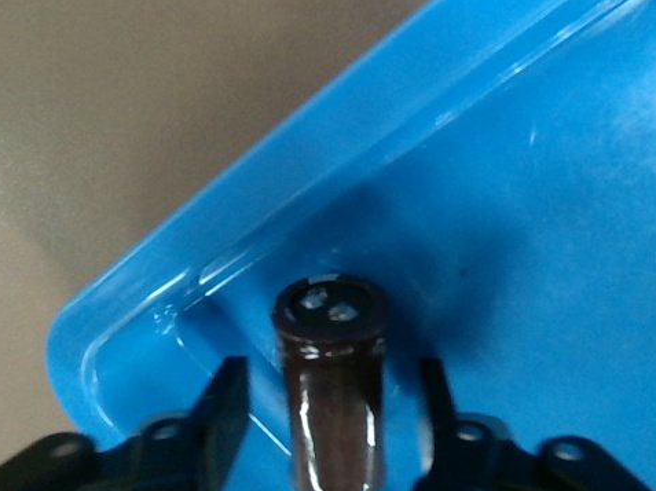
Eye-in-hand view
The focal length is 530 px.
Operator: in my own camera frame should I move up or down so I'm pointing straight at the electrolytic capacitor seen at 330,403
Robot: up
